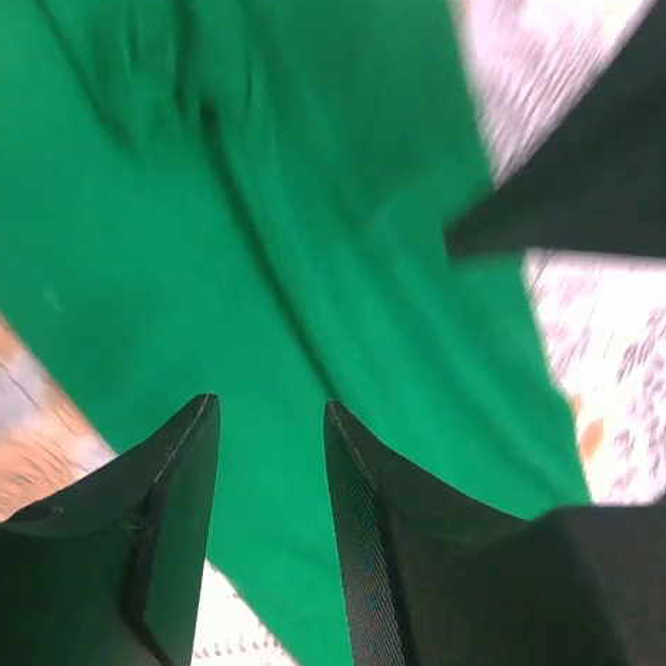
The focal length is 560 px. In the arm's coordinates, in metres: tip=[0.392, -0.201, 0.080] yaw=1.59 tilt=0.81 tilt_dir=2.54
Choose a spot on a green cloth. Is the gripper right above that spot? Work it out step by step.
Green cloth: at (199, 192)
Where the gripper would land: (175, 353)
Gap right in the image ≈ 0.010 m
Gap up in the image ≈ 0.056 m
Image right, in the arm's axes = (cos(yaw), sin(yaw)) = (cos(1.59), sin(1.59)) = (-0.019, 1.000)
Image up, in the arm's axes = (-sin(yaw), cos(yaw)) = (-1.000, -0.019)
Move = gap right * image right + gap up * image up = 0.010 * (-0.019, 1.000) + 0.056 * (-1.000, -0.019) = (-0.056, 0.009) m
Goal = tip + move = (0.392, -0.201) + (-0.056, 0.009) = (0.336, -0.192) m
Length of the move = sqrt((-0.056)^2 + 0.009^2) = 0.057 m
Lined up (within 0.02 m)? 0.057 >= 0.02, so no
